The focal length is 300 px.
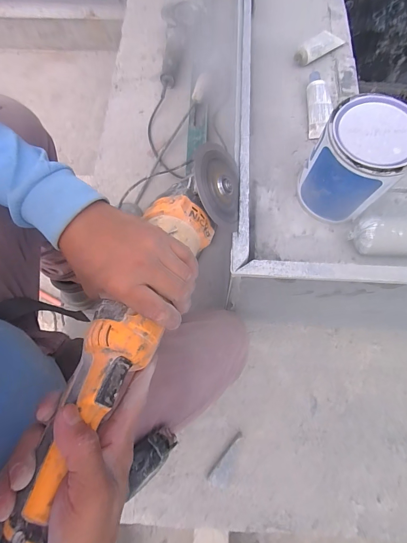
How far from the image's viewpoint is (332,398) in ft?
2.387

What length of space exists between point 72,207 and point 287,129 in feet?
1.156

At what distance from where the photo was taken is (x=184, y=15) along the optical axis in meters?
0.984

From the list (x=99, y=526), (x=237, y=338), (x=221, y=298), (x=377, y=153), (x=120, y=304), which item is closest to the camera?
(x=99, y=526)

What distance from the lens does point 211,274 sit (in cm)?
84.2

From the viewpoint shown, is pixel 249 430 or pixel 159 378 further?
pixel 249 430

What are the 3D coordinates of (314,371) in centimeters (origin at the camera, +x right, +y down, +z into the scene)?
(26.9, 24.1, 73.7)

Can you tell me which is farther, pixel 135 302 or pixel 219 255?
pixel 219 255

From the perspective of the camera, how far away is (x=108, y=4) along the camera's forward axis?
164.3 cm

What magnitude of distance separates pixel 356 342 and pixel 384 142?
0.585 metres

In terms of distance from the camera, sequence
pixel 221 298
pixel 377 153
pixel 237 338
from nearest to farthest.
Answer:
pixel 377 153
pixel 237 338
pixel 221 298

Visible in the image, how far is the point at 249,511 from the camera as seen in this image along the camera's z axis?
66.4 centimetres

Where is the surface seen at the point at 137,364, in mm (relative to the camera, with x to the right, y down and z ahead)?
(-55, 78, 264)

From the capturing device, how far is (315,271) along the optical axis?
34.9cm

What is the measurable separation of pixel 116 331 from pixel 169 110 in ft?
3.030

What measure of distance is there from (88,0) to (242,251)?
6.958ft

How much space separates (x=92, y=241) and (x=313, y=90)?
41.4 centimetres

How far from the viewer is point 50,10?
68.30 inches

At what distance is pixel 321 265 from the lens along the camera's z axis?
0.351 metres

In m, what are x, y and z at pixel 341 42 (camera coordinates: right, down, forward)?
(0.241, -0.401, 0.502)

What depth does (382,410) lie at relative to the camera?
0.716 metres

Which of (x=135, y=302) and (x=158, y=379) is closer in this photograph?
(x=135, y=302)

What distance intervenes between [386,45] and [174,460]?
2.071m
